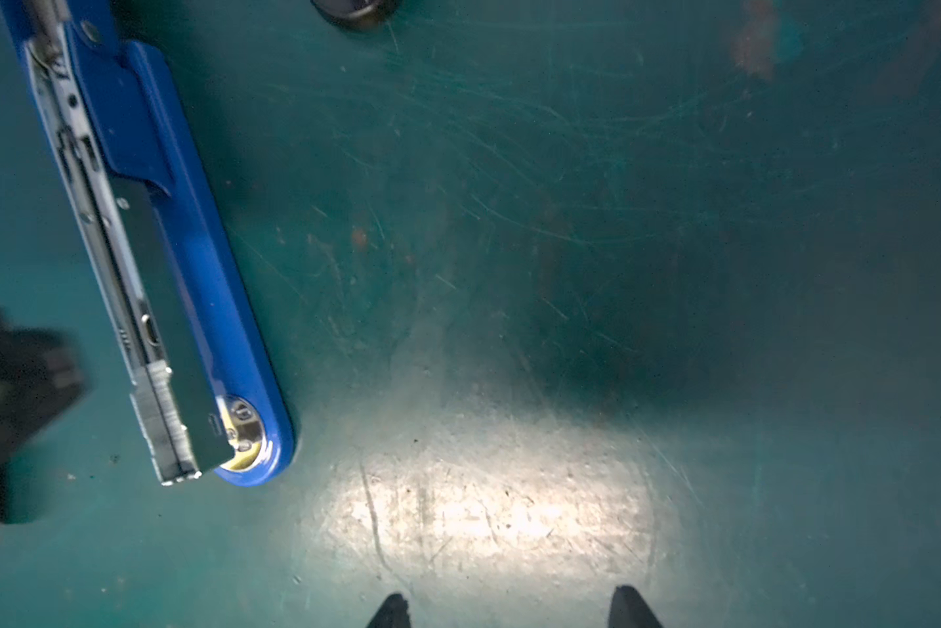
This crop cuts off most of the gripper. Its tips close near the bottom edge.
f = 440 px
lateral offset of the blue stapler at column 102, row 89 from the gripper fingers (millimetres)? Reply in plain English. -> For the blue stapler: 124 millimeters to the left.
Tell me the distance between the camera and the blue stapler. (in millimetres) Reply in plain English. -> Looks like 139 millimeters.
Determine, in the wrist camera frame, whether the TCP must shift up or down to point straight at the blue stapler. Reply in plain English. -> Looks like up.
